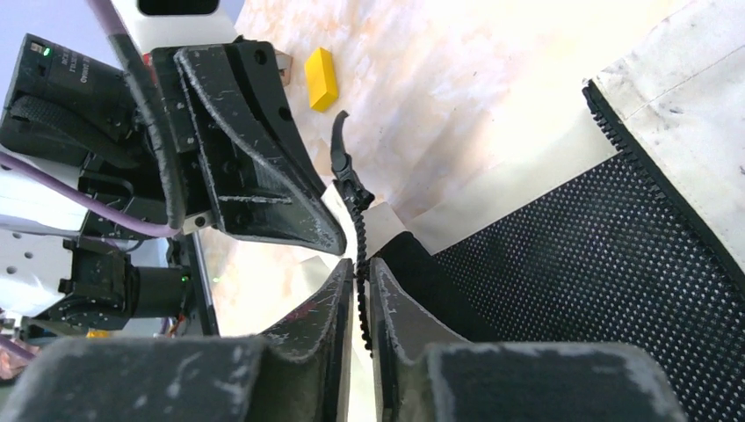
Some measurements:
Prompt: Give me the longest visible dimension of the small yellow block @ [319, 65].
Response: ~0.056 metres.

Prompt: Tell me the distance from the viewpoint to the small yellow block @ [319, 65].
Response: ~0.325 metres.

